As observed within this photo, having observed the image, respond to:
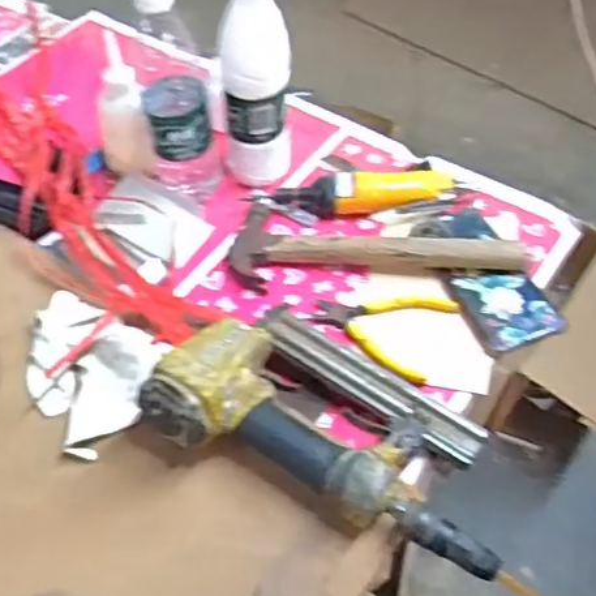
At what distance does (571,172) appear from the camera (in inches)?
62.92

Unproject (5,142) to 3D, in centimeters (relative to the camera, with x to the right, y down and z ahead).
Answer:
(-31.6, -16.7, 81.2)

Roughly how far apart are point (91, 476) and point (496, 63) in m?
1.395

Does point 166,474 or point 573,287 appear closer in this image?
point 166,474

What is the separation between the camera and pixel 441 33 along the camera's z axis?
1.748 metres

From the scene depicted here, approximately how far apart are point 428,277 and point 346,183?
12.3 cm

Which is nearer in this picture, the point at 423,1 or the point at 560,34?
the point at 560,34

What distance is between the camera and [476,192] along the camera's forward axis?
746 millimetres

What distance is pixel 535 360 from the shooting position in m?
1.226

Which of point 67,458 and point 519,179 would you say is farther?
point 519,179

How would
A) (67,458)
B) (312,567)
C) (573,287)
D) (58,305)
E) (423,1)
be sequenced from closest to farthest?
(312,567) < (67,458) < (58,305) < (573,287) < (423,1)

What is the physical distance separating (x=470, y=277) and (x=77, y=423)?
0.359 meters

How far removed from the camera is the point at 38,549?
0.536 metres

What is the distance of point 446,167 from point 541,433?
69.0 centimetres

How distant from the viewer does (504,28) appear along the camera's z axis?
163.9cm

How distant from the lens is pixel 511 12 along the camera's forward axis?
161.5cm

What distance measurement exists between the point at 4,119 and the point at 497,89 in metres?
1.173

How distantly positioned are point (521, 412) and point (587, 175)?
22.07 inches

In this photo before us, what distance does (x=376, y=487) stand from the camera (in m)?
0.509

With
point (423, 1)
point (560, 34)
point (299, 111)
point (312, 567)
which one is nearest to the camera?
point (312, 567)

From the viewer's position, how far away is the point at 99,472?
0.569 metres

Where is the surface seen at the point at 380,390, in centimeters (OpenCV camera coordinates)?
(6.5, 7.3, 58.8)

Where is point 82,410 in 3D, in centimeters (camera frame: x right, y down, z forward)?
(-17.1, 8.9, 59.4)
